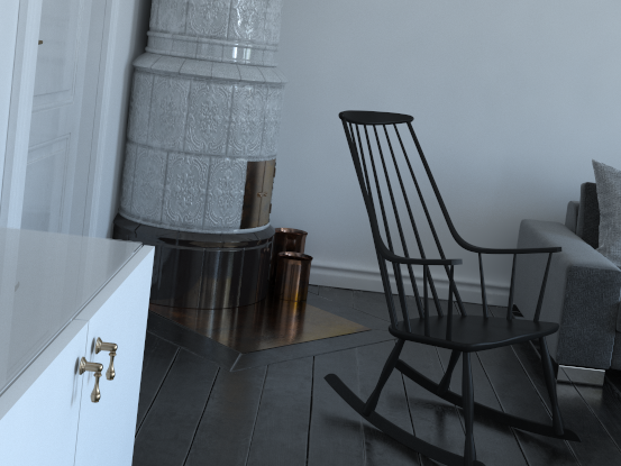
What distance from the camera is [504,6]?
190 inches

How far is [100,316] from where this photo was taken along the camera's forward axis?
176 centimetres

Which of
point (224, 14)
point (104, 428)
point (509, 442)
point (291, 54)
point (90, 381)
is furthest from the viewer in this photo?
point (291, 54)

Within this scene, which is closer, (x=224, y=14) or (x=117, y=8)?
(x=117, y=8)

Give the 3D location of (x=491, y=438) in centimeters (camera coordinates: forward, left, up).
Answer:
(334, -60, -67)

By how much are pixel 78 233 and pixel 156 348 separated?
57 cm

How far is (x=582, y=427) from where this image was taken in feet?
11.6

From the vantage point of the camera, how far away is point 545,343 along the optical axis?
10.9 ft

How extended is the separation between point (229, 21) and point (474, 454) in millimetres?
2197

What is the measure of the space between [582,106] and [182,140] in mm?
2035

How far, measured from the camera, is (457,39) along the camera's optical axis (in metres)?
4.87

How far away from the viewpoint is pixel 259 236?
4556 millimetres

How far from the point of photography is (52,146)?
3.60 meters

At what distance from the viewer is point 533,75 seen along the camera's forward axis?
4.89m

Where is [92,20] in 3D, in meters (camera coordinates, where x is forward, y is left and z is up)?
(3.84, 0.85, 0.83)

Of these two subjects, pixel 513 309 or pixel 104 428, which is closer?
pixel 104 428

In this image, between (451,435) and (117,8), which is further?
(117,8)

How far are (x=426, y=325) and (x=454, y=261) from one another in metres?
0.27

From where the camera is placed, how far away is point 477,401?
368 centimetres

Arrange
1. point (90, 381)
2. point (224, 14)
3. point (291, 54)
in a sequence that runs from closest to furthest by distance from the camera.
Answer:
point (90, 381), point (224, 14), point (291, 54)

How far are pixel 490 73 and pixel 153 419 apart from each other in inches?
102

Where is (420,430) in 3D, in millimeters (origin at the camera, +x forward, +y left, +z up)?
(3345, -365, -647)

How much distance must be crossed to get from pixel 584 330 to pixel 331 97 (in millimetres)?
1758
